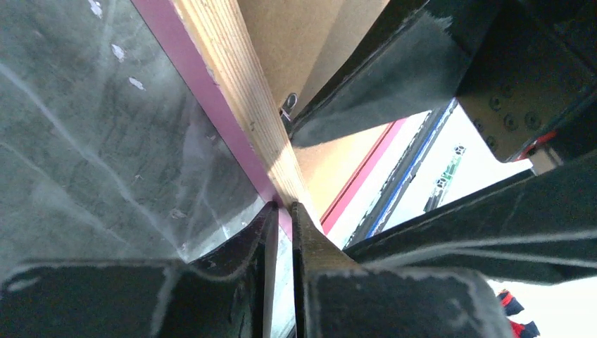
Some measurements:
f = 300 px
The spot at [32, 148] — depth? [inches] 2.7 inches.
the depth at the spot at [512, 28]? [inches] 3.9 inches.
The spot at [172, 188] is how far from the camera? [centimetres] 10.8 centimetres.
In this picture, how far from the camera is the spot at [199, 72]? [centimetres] 8.4 centimetres.
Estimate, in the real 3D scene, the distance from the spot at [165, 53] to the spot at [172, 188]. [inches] 1.8 inches.
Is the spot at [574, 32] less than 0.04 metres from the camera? No.
